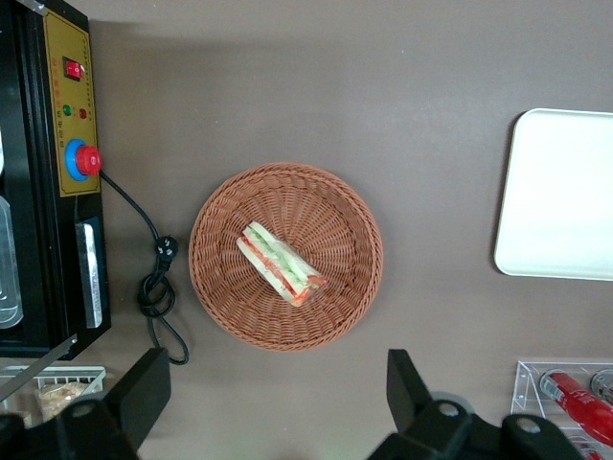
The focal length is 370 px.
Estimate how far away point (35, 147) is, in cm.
44.5
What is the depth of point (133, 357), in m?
0.649
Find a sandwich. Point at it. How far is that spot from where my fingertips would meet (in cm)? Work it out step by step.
Where the fingertips would meet: at (281, 354), depth ≈ 16.3 cm
Sandwich: at (281, 264), depth ≈ 51.5 cm
Ahead = object depth - fingertip depth = 51.5 - 16.3 = 35.2 cm
Right of the fingertips ≈ -2.7 cm
Down from the fingertips ≈ -1.2 cm
Total distance = √(ahead² + right² + down²) = √(35.2² + (-2.7)² + (-1.2)²) = 35.3 cm
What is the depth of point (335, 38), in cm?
55.1
